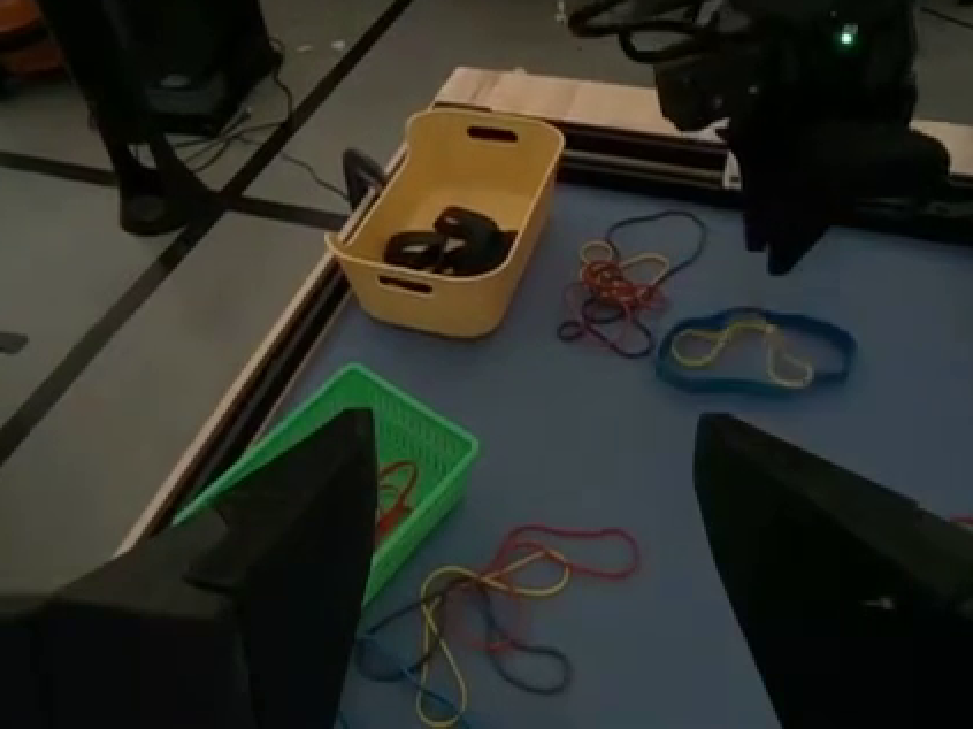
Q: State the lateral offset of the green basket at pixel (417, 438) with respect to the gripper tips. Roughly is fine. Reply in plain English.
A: The left/right displacement of the green basket at pixel (417, 438) relative to the tool tip is 5 cm left.
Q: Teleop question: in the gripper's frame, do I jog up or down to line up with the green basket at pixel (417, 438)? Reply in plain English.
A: In the end effector's frame, the vertical direction toward the green basket at pixel (417, 438) is down.
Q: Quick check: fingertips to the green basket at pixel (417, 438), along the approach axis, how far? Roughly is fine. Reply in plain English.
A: The approach-axis offset between the TCP and the green basket at pixel (417, 438) is 33 cm.
